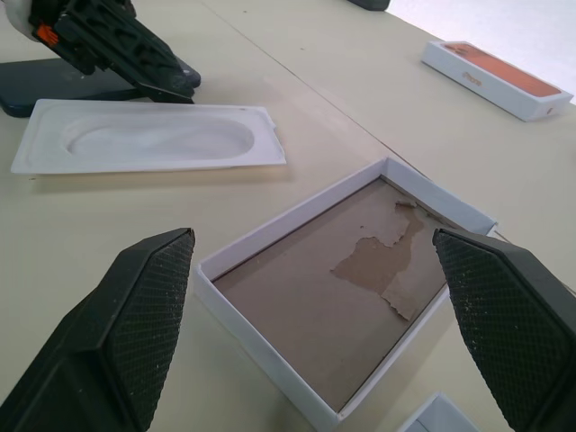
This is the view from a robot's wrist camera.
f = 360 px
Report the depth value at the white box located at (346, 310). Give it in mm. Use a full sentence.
The white box located at (346, 310) has a depth from the camera of 196 mm.
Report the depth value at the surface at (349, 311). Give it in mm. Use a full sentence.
The surface at (349, 311) has a depth from the camera of 196 mm.
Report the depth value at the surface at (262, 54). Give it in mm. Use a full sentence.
The surface at (262, 54) has a depth from the camera of 433 mm.
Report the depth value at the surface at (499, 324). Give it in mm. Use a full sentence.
The surface at (499, 324) has a depth from the camera of 72 mm.
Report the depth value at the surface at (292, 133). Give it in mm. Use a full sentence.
The surface at (292, 133) has a depth from the camera of 326 mm.
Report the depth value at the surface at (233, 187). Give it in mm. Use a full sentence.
The surface at (233, 187) has a depth from the camera of 255 mm.
